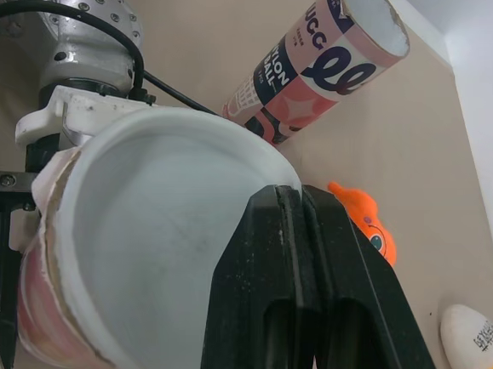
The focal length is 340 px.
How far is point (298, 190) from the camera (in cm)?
9.1
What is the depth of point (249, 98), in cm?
28.3
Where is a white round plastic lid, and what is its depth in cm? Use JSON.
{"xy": [161, 186], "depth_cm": 9.5}
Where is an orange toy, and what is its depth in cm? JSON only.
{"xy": [361, 207], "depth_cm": 31.7}
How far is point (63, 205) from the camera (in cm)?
6.6
